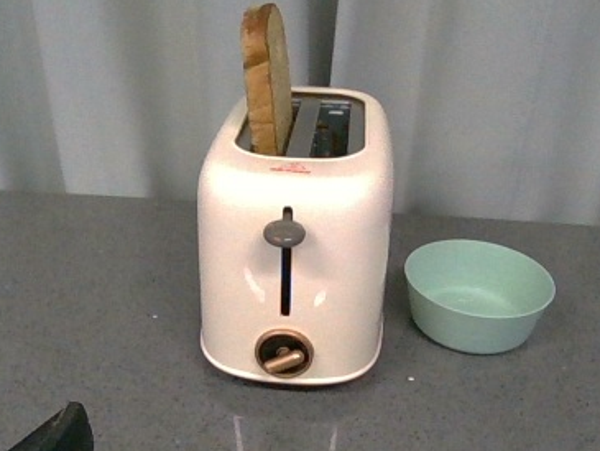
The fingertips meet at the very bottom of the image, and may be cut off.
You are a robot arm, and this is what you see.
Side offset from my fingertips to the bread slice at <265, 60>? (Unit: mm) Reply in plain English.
Measured left/right from the fingertips, the bread slice at <265, 60> sits 23 mm to the left.
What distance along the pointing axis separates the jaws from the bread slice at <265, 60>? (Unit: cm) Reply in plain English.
The approach depth from the fingertips to the bread slice at <265, 60> is about 36.9 cm.
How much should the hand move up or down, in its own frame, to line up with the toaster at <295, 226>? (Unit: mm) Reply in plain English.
The up/down move of the end effector in its own frame that lines it up with the toaster at <295, 226> is 89 mm down.
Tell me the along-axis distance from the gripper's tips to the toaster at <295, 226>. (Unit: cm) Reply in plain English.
Counting only the direction the gripper points, the toaster at <295, 226> is ahead of the jaw tips by 27.3 cm.
